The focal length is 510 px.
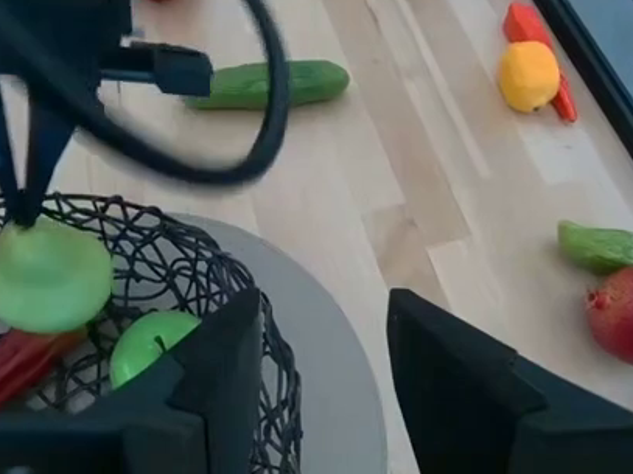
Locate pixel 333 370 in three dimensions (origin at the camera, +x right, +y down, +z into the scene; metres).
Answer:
(0.013, 0.110, 0.419)

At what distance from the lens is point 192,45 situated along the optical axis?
1.724 ft

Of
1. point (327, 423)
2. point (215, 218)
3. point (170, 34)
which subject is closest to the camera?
point (327, 423)

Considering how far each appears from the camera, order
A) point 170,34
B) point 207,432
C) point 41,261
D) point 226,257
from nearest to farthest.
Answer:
point 207,432 → point 41,261 → point 226,257 → point 170,34

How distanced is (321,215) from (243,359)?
0.386 m

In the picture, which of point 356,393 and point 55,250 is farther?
point 356,393

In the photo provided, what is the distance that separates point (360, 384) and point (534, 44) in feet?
1.242

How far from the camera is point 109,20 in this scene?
18.5 cm

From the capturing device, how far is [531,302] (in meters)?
0.463

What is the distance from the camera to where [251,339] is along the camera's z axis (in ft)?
0.297

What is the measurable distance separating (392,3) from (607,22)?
65.33 inches

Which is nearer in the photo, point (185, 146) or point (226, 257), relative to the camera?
point (226, 257)

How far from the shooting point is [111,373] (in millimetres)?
331

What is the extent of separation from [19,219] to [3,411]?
195 mm

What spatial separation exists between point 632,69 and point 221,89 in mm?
1794

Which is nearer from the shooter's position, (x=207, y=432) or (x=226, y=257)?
(x=207, y=432)

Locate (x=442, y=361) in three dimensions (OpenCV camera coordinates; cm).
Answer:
(1.9, 1.9, 8.0)

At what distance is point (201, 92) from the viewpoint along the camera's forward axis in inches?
10.35

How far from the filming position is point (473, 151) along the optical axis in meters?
0.516

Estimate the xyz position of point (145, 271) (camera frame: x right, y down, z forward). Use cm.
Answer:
(-14.3, 2.8, 40.8)

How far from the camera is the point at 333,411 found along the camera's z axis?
407 mm

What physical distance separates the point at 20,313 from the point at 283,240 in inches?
9.45

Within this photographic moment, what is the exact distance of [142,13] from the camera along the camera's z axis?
535 millimetres
